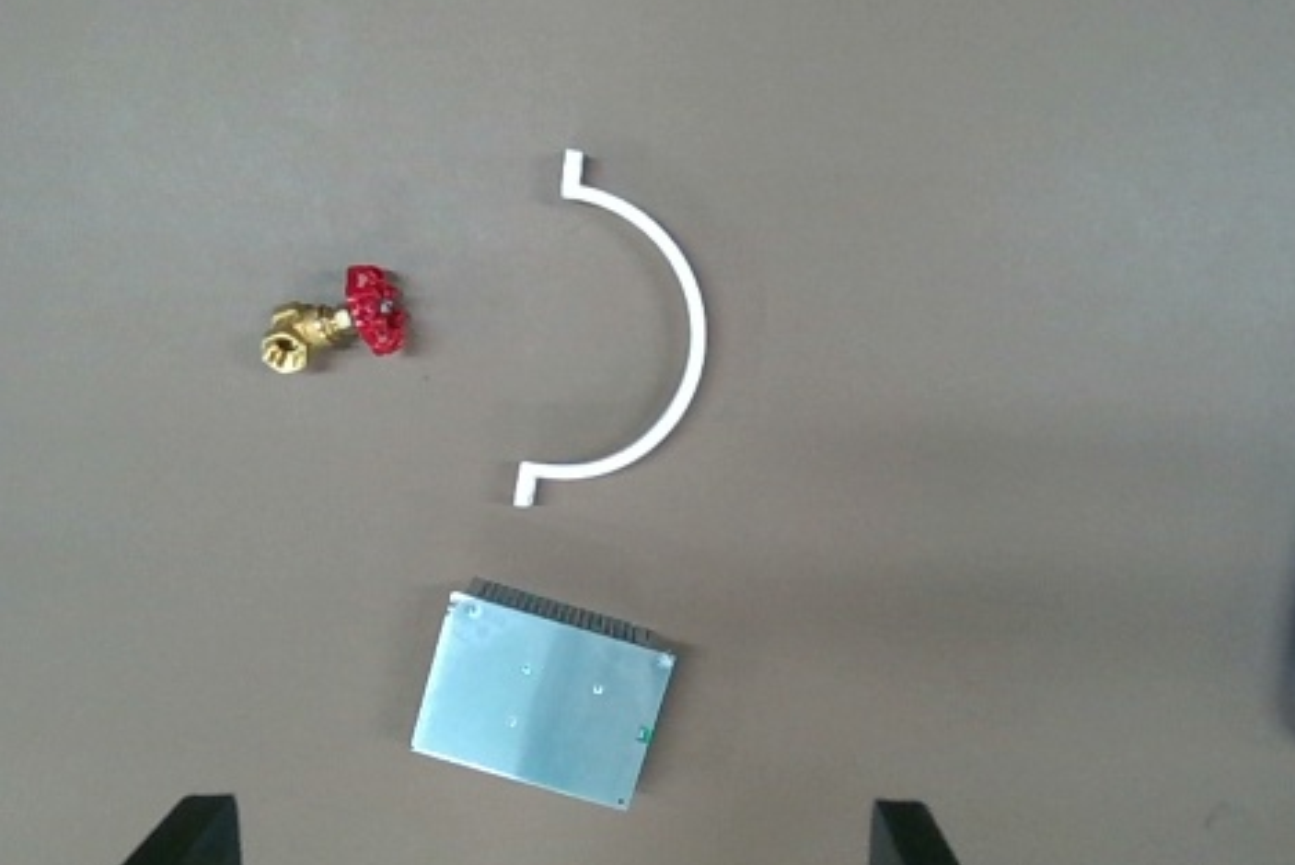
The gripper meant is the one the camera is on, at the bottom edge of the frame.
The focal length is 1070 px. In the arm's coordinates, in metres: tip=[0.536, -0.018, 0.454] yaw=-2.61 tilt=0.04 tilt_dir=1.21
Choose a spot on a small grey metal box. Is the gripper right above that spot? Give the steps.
Small grey metal box: at (542, 697)
Where the gripper would land: (626, 473)
Gap right in the image ~ -0.049 m
Gap up in the image ~ -0.123 m
Image right, in the arm's axes = (cos(yaw), sin(yaw)) = (cos(-2.61), sin(-2.61)) = (-0.862, -0.507)
Image up, in the arm's axes = (-sin(yaw), cos(yaw)) = (0.507, -0.862)
Move = gap right * image right + gap up * image up = -0.049 * (-0.862, -0.507) + (-0.123) * (0.507, -0.862) = (-0.020, 0.131) m
Goal = tip + move = (0.536, -0.018) + (-0.020, 0.131) = (0.516, 0.113) m
Distance to move = sqrt((-0.020)**2 + 0.131**2) = 0.133 m
Lined up (within 0.02 m)? 0.133 >= 0.02, so no
